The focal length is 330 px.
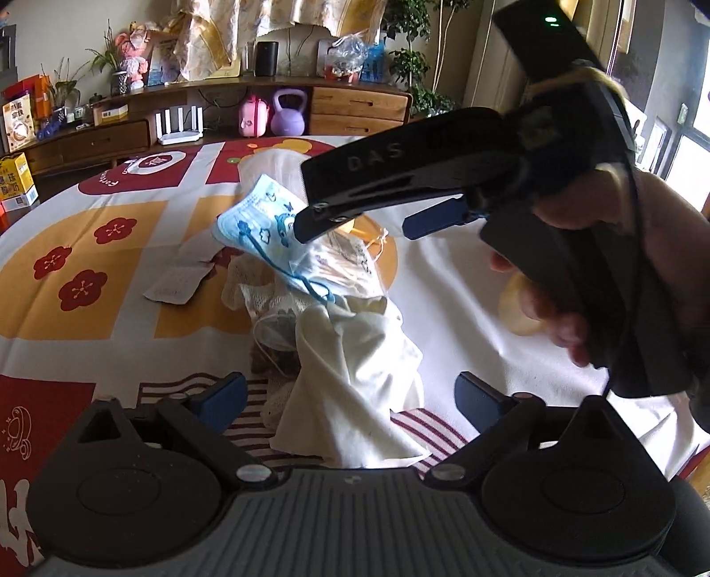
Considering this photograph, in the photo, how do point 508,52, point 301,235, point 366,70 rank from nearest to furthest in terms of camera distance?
point 301,235
point 508,52
point 366,70

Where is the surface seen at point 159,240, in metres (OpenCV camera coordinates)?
(-0.192, -0.055, 0.290)

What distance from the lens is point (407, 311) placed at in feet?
0.848

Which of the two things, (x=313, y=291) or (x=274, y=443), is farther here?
(x=313, y=291)

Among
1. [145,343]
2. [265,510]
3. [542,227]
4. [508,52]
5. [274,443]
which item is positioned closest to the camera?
[265,510]

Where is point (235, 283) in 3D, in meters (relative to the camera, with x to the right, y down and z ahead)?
(-0.078, -0.008, 0.215)

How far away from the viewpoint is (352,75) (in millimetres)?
1463

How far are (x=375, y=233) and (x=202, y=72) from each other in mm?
1706

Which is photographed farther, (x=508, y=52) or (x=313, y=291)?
(x=508, y=52)

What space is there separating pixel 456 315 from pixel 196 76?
1843mm

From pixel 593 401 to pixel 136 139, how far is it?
6.151ft

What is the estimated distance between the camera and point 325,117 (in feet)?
4.885

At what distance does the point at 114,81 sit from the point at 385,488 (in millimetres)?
2017

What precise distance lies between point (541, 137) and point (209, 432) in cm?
14.0

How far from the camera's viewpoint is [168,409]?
0.081 meters

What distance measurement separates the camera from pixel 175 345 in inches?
8.02

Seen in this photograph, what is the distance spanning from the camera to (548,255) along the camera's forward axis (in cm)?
13.1

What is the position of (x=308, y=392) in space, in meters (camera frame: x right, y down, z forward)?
(-0.021, 0.047, 0.156)

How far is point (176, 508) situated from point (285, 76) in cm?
194.9

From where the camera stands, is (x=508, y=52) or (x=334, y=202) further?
(x=508, y=52)

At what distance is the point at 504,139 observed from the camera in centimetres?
9.9

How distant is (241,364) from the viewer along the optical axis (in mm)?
199

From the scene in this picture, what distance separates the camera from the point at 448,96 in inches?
63.32
